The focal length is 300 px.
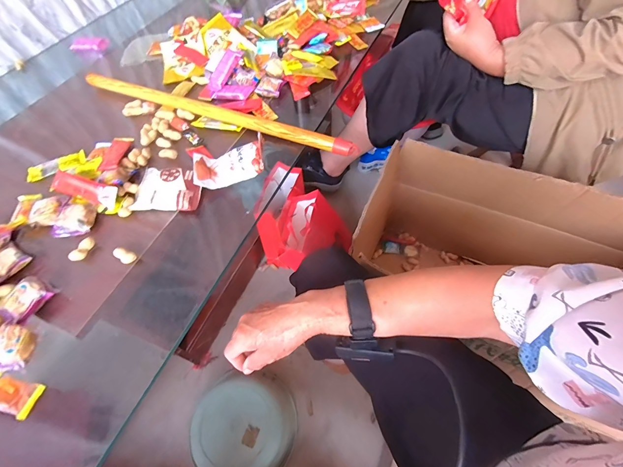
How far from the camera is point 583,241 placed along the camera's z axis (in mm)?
698

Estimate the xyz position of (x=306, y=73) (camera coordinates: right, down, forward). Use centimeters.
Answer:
(-1.0, -34.3, 64.8)

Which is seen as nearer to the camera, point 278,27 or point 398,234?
point 278,27

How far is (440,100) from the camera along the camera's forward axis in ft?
2.189

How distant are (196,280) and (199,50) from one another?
1.312 m

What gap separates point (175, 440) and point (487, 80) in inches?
43.61

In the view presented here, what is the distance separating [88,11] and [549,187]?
1.228 metres

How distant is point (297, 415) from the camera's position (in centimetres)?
76.1

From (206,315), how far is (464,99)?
31.09 inches

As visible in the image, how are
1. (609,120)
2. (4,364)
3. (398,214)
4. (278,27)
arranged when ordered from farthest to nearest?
1. (398,214)
2. (278,27)
3. (609,120)
4. (4,364)

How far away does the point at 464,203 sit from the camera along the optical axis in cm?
78.5

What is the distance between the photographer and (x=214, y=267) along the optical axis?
1836mm

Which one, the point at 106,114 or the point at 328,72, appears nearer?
the point at 328,72

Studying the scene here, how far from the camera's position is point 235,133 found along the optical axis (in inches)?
23.23

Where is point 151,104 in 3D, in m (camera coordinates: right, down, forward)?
(-0.324, -0.261, 0.613)

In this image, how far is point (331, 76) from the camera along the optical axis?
0.656m

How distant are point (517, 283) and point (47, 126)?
1.148 meters

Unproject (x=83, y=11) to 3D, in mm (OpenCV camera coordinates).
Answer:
(-622, -607, 825)

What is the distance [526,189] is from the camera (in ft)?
2.051

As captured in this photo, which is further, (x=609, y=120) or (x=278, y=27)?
(x=278, y=27)

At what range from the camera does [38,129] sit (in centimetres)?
83.1

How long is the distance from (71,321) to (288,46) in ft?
2.276

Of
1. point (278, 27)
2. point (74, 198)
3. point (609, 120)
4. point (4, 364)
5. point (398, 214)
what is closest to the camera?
point (4, 364)
